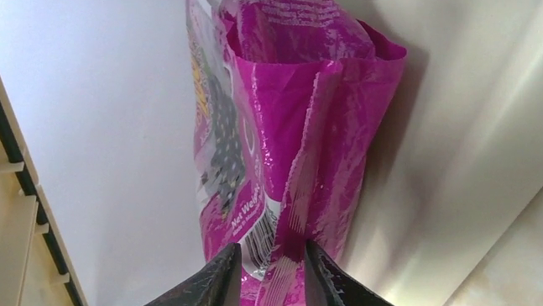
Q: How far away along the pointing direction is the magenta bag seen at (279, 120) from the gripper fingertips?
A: 0.012 m
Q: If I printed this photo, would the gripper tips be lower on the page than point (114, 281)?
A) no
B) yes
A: A) no
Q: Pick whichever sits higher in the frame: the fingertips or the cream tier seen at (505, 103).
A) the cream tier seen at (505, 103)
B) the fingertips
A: A) the cream tier seen at (505, 103)
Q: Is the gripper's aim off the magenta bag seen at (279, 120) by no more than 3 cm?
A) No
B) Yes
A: A) No
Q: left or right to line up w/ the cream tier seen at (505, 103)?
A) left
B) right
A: B) right
